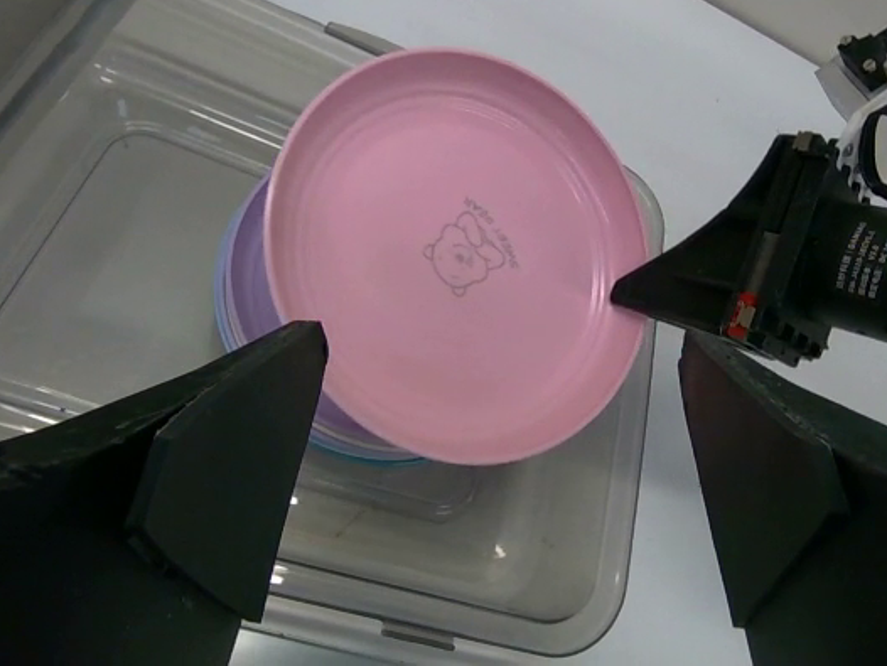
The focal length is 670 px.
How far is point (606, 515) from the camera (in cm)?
36.5
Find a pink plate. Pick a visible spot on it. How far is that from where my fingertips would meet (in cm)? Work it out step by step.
Where the fingertips would meet: pixel (497, 341), depth ≈ 14.9 cm
Pink plate: pixel (454, 223), depth ≈ 32.8 cm
Forward = object depth − fingertip depth = 32.8 − 14.9 = 17.9 cm
Right of the fingertips ≈ -2.9 cm
Down from the fingertips ≈ -3.8 cm
Distance = √(forward² + right² + down²) = √(17.9² + (-2.9)² + (-3.8)²) = 18.5 cm
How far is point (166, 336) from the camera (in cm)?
38.2
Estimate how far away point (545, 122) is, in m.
0.356
